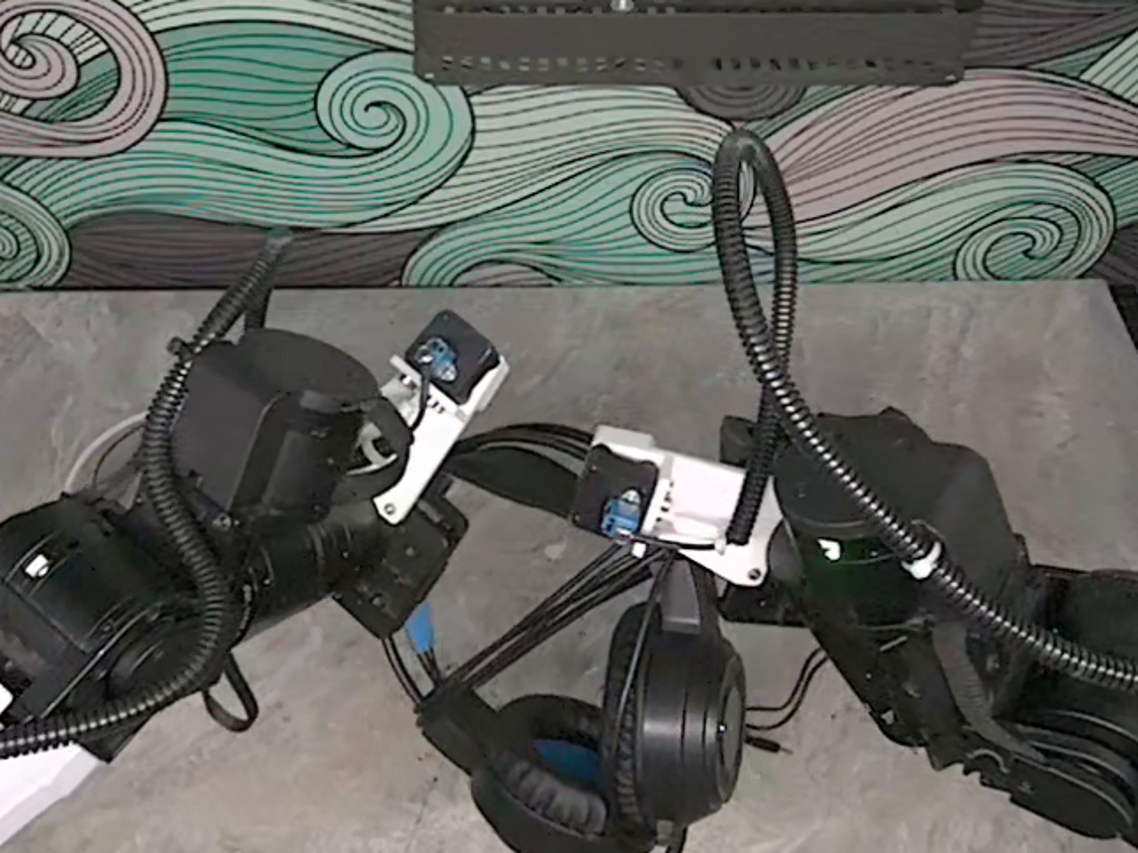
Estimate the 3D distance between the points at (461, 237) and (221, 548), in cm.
79.4
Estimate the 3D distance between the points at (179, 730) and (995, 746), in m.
0.669
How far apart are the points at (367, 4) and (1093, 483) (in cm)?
74.2
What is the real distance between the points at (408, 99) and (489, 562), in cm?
41.7
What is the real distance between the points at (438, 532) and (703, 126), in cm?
70.5
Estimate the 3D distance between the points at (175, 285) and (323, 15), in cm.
34.0
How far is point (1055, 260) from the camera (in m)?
1.273
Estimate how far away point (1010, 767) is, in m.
0.433
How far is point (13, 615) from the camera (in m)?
0.441
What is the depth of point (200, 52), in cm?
108.2
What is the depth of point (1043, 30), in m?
1.080
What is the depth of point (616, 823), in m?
0.603
